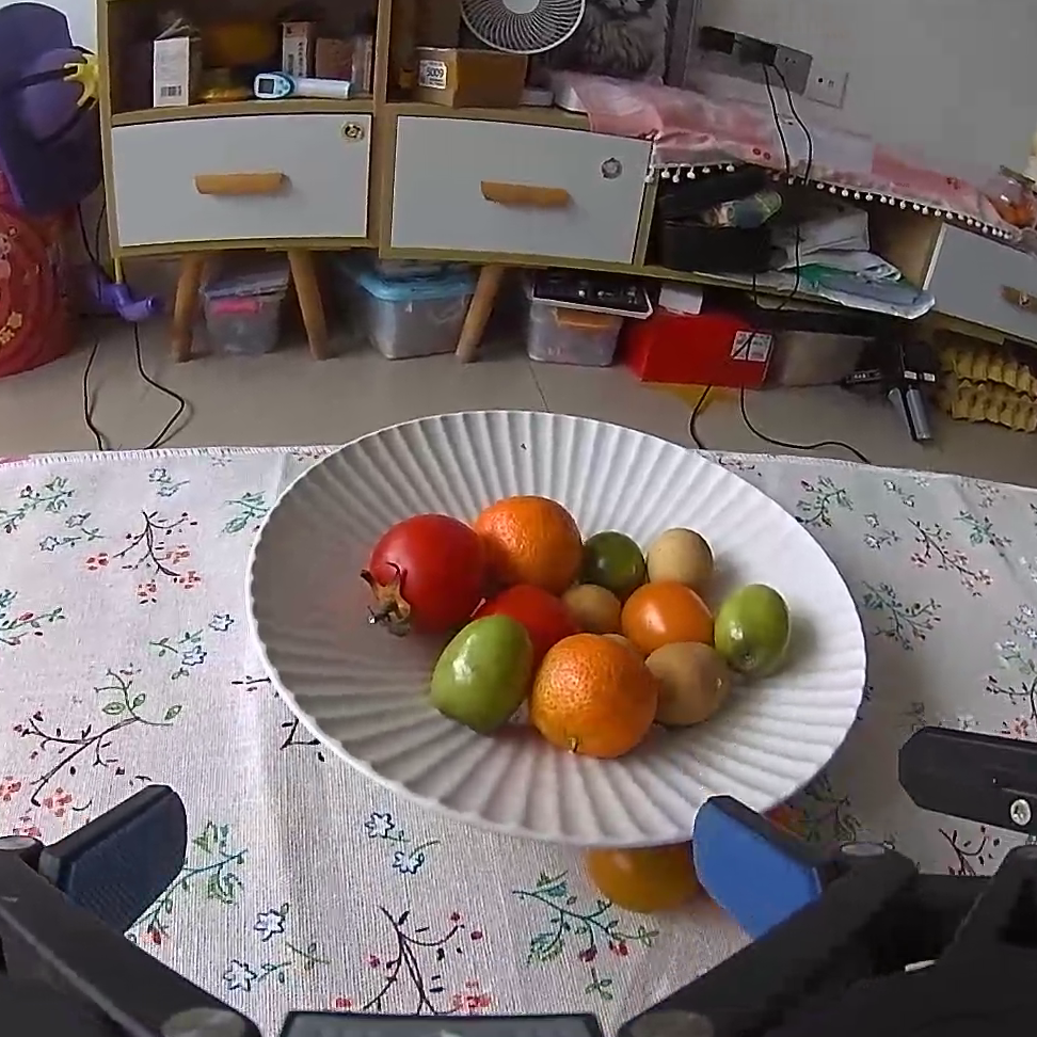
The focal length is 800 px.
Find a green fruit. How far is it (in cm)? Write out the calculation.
Pixel: (484, 672)
Edge pixels: (458, 721), (513, 620)
Size in pixels = sqrt((513 - 458)^2 + (721 - 620)^2) = 115 px
Real size: about 3.2 cm
Distance = focal length * real size / size in pixels = 800 * 3.2 / 115 = 22.3 cm
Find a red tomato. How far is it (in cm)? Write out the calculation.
Pixel: (425, 575)
Edge pixels: (364, 578), (485, 569)
Size in pixels = sqrt((485 - 364)^2 + (578 - 569)^2) = 121 px
Real size: about 3.8 cm
Distance = focal length * real size / size in pixels = 800 * 3.8 / 121 = 25.1 cm
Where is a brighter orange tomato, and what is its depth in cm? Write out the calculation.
Pixel: (663, 613)
Edge pixels: (621, 623), (708, 609)
Size in pixels = sqrt((708 - 621)^2 + (623 - 609)^2) = 88 px
Real size: about 2.9 cm
Distance = focal length * real size / size in pixels = 800 * 2.9 / 88 = 26.4 cm
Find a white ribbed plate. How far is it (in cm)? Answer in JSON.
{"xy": [354, 682], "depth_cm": 22.6}
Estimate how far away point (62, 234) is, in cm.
103.2
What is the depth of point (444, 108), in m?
0.872
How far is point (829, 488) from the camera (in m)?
0.378
